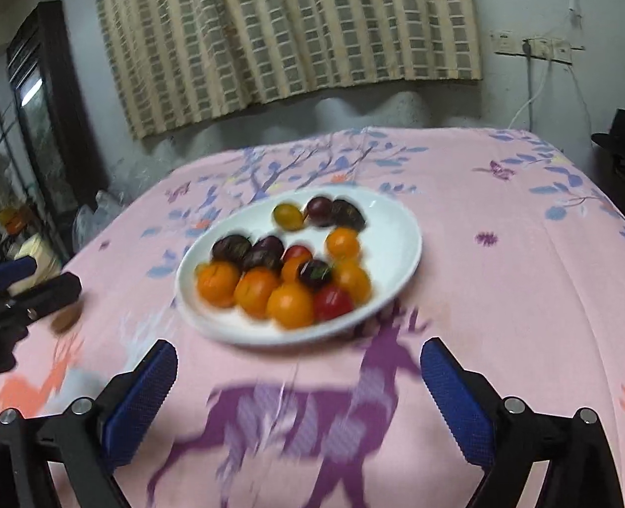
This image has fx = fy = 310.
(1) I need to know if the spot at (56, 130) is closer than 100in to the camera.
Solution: yes
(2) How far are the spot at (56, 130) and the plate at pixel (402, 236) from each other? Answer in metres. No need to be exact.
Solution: 1.71m
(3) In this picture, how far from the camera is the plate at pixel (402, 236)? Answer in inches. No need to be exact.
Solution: 12in
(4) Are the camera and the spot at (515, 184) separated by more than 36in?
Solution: no
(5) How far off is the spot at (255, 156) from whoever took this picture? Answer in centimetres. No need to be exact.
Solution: 66cm
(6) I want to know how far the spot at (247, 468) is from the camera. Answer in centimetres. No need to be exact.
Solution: 16cm
